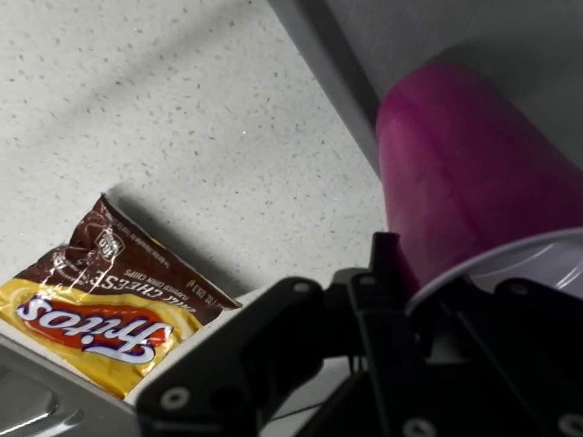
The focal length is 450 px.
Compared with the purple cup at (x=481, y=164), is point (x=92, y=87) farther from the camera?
Yes.
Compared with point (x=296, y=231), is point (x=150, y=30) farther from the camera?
No.
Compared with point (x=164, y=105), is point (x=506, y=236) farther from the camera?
No.
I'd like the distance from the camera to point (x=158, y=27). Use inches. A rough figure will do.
9in.
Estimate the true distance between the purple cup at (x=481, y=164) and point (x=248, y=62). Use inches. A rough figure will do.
6in.
